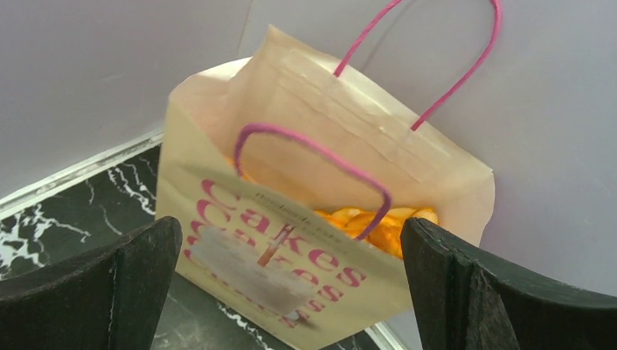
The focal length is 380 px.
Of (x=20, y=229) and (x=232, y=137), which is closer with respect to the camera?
(x=232, y=137)

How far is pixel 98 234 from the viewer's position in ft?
1.385

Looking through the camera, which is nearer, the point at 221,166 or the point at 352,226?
the point at 221,166

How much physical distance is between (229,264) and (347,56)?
0.205 meters

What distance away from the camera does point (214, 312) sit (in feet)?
1.397

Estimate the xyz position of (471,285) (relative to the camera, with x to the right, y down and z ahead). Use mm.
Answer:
(39, 26, 89)

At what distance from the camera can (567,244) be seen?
28.2 centimetres

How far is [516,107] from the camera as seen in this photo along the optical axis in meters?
0.264

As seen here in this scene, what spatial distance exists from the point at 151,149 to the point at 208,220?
239mm

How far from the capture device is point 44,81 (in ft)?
1.085

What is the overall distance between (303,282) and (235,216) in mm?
78

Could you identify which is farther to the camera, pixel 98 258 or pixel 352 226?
pixel 352 226

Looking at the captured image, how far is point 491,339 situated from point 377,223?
10.21 inches

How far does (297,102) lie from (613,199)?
0.243 m

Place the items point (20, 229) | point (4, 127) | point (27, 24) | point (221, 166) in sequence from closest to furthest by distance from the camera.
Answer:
point (221, 166)
point (27, 24)
point (4, 127)
point (20, 229)

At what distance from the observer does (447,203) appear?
12.89 inches

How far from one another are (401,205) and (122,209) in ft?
1.043

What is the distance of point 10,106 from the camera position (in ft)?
1.074

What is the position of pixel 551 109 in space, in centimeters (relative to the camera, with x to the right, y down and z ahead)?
(16.2, -4.3, 24.9)

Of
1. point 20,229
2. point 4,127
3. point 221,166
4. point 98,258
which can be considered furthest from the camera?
point 20,229

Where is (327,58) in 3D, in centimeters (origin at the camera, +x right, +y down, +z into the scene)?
(1.5, -9.1, 29.7)

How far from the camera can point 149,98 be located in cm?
45.0

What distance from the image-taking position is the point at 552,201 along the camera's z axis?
27.5cm
